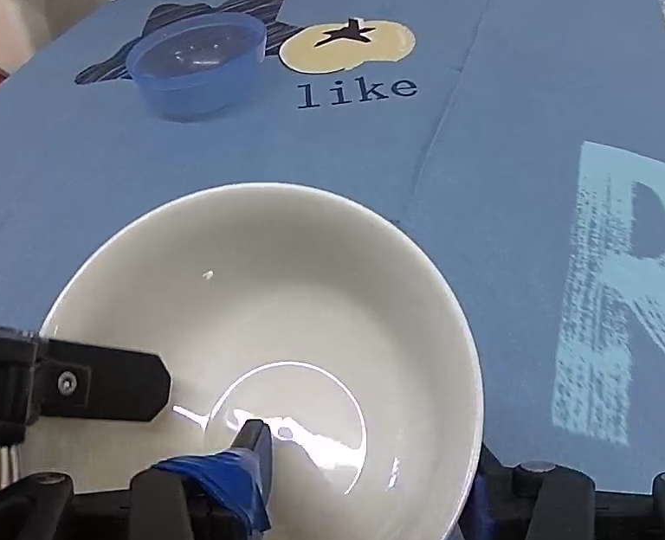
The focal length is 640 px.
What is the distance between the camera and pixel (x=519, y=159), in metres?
around 0.375 metres

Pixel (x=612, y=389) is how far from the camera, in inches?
around 10.3 inches

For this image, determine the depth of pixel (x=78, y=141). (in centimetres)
around 44.9 centimetres

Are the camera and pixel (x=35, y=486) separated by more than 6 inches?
no

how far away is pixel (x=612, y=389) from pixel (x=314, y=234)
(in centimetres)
around 18.2 centimetres

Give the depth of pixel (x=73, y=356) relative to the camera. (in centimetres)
around 12.6 centimetres

